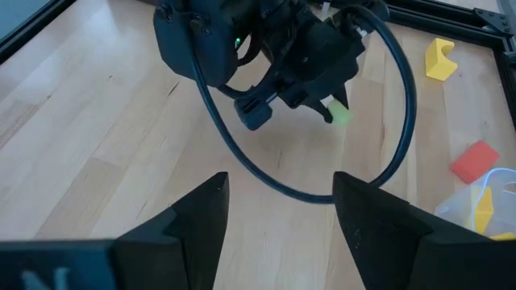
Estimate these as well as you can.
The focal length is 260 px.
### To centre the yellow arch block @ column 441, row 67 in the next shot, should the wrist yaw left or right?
Right

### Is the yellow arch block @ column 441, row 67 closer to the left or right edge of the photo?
Right

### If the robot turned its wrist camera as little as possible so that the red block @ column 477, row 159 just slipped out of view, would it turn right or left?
Left

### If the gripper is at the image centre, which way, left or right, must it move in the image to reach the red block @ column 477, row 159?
Right

